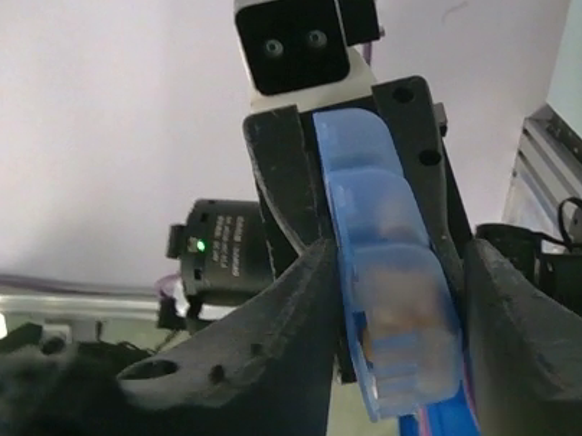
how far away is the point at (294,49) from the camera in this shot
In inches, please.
~10.0 inches.
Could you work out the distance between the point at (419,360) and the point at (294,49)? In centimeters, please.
~15.7 centimeters.
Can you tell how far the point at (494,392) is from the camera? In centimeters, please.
~8.1 centimeters.
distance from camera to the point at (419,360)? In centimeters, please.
~13.7 centimeters.
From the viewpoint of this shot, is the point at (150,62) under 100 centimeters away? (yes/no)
Yes.
